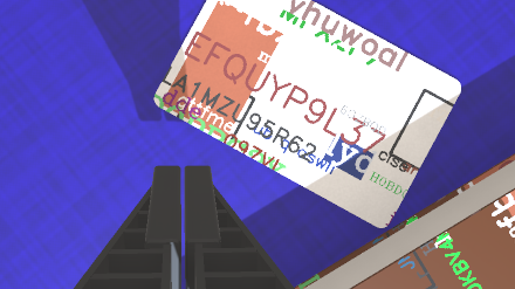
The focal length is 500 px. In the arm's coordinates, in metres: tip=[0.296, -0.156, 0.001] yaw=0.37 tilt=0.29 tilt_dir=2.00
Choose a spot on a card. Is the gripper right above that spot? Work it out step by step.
Card: pixel (308, 94)
Spot straight below the gripper: (183, 180)
Offset right in the picture ≈ 0.041 m
Offset up in the picture ≈ 0.028 m
Picture right, in the arm's axes = (cos(yaw), sin(yaw)) = (cos(0.37), sin(0.37)) = (0.932, 0.362)
Picture up, in the arm's axes = (-sin(yaw), cos(yaw)) = (-0.362, 0.932)
Move = offset right × picture right + offset up × picture up = 0.041 × (0.932, 0.362) + 0.028 × (-0.362, 0.932) = (0.028, 0.041) m
Target = tip + move = (0.296, -0.156) + (0.028, 0.041) = (0.324, -0.115) m
Distance to move = √(0.028² + 0.041²) = 0.050 m
Lined up (within 0.02 m)? 0.050 ≥ 0.02, so no
